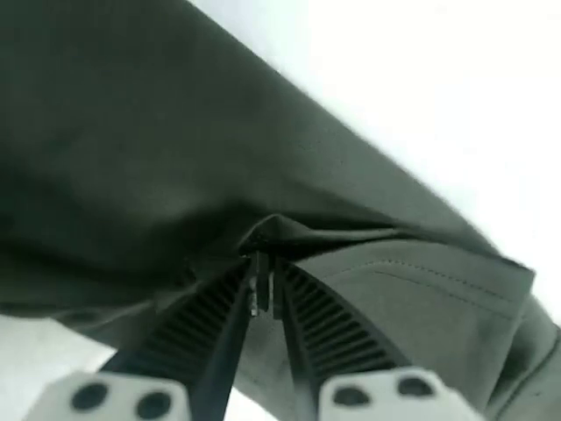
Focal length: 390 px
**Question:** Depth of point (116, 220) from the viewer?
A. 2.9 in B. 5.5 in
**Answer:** B.

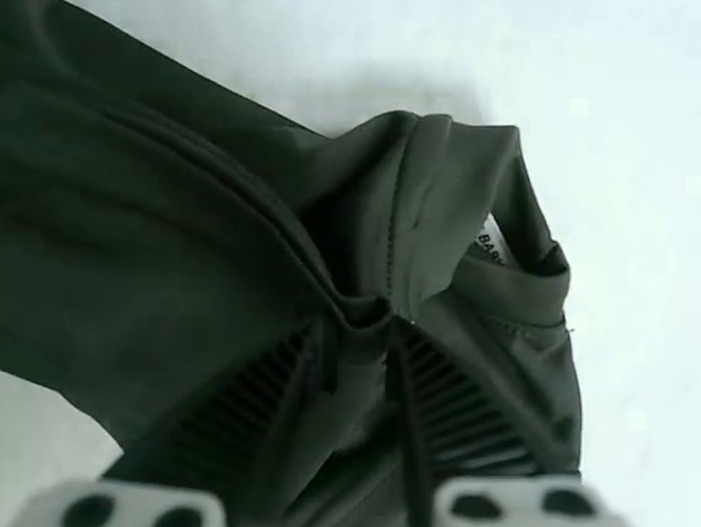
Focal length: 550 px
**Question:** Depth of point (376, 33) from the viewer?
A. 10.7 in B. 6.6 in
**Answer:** B.

